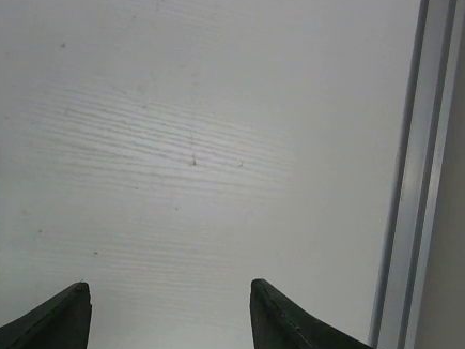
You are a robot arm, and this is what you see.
* **the metal rail near [407, 190] forward separation from the jaw tips along the gripper's pointing direction (inches):** 7.4
* **left or right from the gripper to the metal rail near [407, 190]:** right
